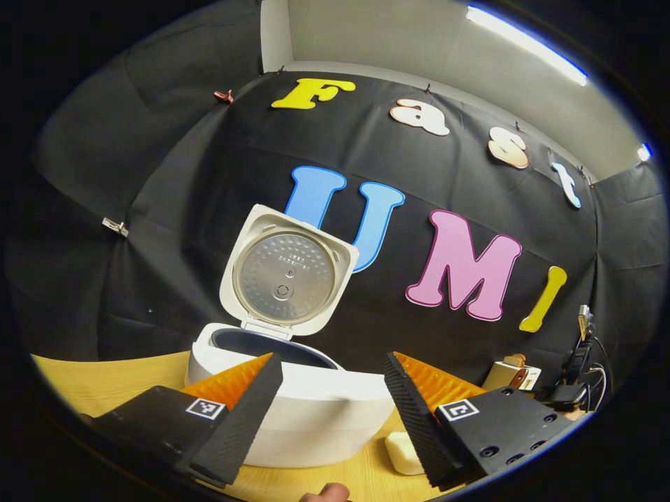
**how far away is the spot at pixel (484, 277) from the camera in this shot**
Maybe 54.9 cm.

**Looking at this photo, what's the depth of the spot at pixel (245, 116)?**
Approximately 70.2 cm.

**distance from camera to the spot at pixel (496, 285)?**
Close to 54.3 cm.

